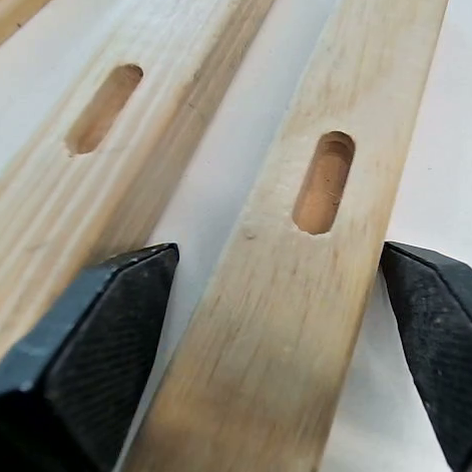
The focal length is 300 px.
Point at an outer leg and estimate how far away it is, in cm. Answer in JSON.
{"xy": [334, 81], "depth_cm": 9.7}
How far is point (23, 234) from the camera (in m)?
0.09
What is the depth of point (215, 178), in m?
0.11
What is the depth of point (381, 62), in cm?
10.0
